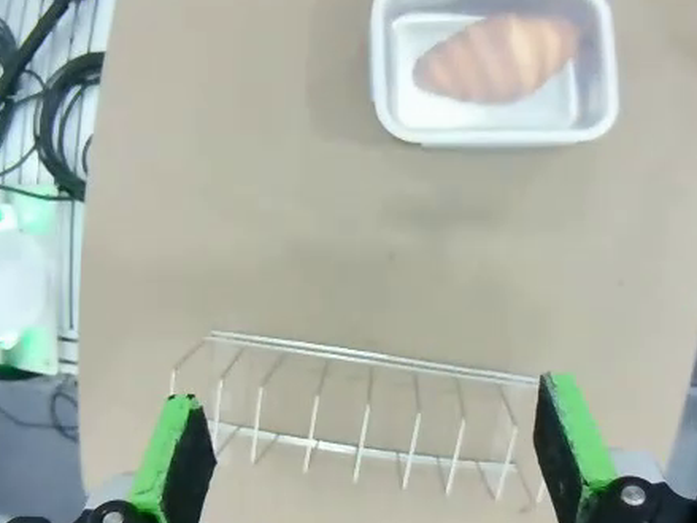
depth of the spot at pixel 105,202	0.536 meters
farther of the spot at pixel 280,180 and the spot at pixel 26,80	the spot at pixel 26,80
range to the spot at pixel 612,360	0.480 meters
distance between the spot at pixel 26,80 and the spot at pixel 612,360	0.796 meters
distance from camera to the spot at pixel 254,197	0.515 meters
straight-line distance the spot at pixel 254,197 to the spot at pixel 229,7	0.188 meters
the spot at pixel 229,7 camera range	0.509 meters
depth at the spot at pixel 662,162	0.462 meters
